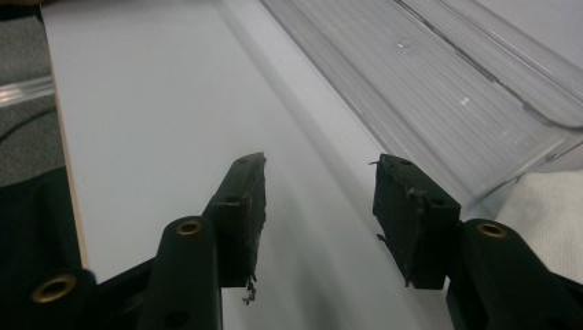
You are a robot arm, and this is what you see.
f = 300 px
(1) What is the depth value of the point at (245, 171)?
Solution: 9 centimeters.
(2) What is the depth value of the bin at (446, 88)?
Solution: 21 centimeters.
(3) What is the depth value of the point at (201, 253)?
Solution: 6 centimeters.
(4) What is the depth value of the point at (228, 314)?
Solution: 13 centimeters.
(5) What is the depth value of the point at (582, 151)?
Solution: 19 centimeters.
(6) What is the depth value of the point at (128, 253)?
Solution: 14 centimeters.
